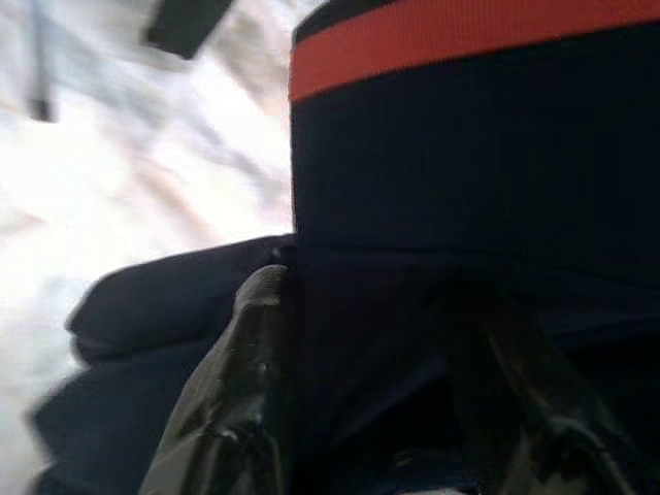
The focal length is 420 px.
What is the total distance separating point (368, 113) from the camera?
82 millimetres

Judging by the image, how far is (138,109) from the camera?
0.816 metres

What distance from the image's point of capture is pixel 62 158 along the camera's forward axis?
2.345 ft

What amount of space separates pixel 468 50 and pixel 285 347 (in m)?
0.059

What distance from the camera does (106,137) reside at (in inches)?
30.20

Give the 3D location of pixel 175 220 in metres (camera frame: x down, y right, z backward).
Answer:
(-0.052, -0.305, -0.795)

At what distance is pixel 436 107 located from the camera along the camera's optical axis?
0.077 metres

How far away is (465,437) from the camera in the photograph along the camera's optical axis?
6.8 cm

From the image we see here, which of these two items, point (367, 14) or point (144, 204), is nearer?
point (367, 14)

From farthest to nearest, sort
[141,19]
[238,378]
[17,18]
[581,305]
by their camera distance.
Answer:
[141,19] → [17,18] → [581,305] → [238,378]

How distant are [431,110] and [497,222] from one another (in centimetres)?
2.5

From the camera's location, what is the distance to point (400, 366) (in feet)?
0.325

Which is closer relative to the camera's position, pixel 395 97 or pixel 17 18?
pixel 395 97

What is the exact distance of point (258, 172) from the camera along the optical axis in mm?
951

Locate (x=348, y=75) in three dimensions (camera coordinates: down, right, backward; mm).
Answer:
(-33, 2, -81)

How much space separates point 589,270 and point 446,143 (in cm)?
3.7

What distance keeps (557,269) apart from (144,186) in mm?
813

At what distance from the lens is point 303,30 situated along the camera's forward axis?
0.087 metres

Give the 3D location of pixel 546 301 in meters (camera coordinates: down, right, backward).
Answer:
(0.011, 0.042, -0.085)

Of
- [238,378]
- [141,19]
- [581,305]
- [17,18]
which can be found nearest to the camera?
[238,378]

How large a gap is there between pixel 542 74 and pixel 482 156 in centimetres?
1.6

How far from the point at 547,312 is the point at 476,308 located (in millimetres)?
20
